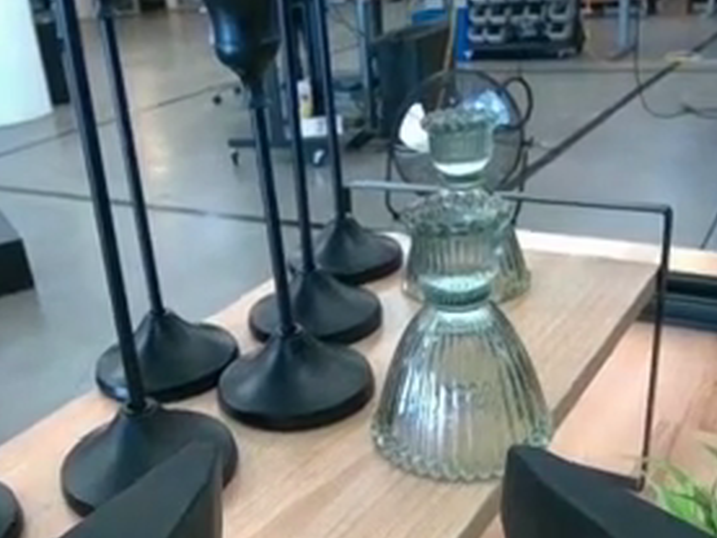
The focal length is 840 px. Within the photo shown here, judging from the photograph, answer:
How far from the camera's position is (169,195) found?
404.5 centimetres

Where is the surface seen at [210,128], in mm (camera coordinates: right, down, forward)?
(-927, -870, 5236)

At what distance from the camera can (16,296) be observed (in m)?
3.150

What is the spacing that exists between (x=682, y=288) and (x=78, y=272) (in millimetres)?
2949

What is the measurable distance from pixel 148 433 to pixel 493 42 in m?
5.531

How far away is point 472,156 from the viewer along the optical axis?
408mm

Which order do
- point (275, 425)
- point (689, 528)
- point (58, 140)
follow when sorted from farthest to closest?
point (58, 140), point (275, 425), point (689, 528)

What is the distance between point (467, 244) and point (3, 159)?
5.346 m

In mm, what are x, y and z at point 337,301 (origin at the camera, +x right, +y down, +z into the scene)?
(-11, 16, 416)

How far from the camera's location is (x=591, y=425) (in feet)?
1.883

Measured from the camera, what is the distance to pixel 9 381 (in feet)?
8.257

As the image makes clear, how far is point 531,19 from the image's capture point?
5.596 m

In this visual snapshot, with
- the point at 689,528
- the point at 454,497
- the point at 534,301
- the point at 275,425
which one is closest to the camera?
the point at 689,528

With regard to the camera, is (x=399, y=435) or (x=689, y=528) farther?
(x=399, y=435)

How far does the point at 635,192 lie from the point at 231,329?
3365mm

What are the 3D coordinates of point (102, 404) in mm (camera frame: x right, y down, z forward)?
(-113, 60, 357)

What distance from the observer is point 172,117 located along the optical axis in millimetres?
5542

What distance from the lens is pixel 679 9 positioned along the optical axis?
19.859 ft

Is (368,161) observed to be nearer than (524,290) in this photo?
No

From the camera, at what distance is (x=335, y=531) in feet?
0.864

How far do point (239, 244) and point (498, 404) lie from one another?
3180mm

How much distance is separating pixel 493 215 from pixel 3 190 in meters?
4.648

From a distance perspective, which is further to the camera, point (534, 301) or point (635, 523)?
point (534, 301)
